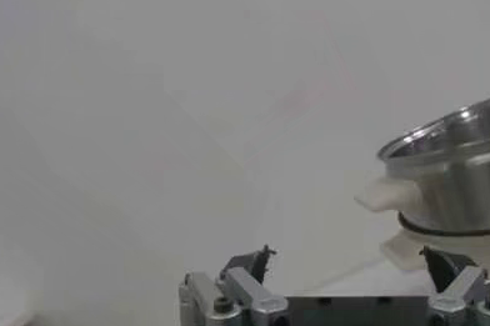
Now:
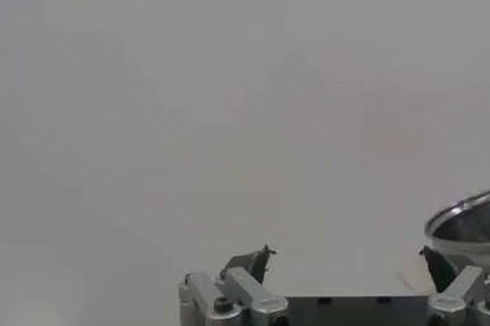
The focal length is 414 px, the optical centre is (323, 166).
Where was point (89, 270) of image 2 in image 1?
[47, 238]
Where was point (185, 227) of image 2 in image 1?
[144, 186]
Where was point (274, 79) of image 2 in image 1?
[220, 28]
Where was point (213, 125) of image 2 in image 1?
[161, 80]
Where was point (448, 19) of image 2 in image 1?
out of view
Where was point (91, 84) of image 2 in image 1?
[24, 44]
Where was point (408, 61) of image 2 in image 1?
[353, 4]
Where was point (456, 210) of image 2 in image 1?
[408, 139]
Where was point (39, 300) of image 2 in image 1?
out of view
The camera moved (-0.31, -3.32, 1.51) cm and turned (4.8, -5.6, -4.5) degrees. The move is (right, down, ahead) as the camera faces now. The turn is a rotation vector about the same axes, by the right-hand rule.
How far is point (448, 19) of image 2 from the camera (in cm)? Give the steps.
In image 1: out of view, so can't triangulate
Depth by eye ≈ 70.6 cm
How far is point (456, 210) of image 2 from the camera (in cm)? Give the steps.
In image 1: (408, 139)
Lens distortion: small
With the camera's turn undone = (408, 139) rotated by (-4.8, 5.6, 4.5) degrees = (452, 182)
Disparity in y = 182 - 210 = -28 px
Pixels from centre = 182 - 166 = 16 px
Depth = (focal length × move down - pixels from centre × move ahead) / disparity = (414 × (-3.32) - 16 × 1.51) / (-28) = (-1374.48 - 24.16) / (-28) = -1398.64 / (-28) = 50.0 cm
